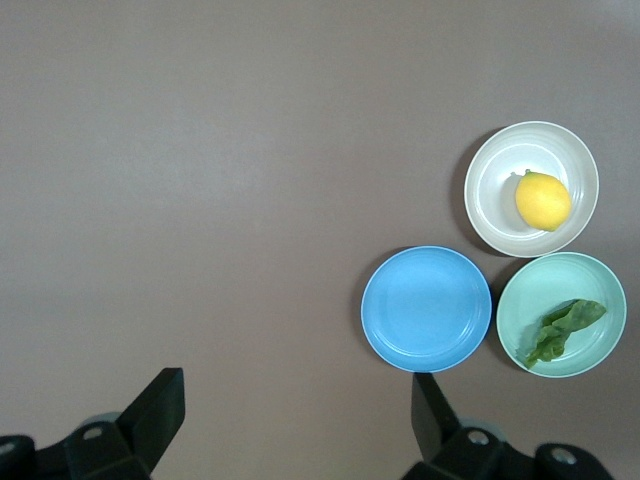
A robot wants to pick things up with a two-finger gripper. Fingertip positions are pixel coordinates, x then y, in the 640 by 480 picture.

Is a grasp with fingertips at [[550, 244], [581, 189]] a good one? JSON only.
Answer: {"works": false, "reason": "slips"}

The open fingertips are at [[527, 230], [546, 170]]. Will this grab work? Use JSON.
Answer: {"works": true}

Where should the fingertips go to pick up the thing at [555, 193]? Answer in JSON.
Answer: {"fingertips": [[536, 233], [542, 170]]}

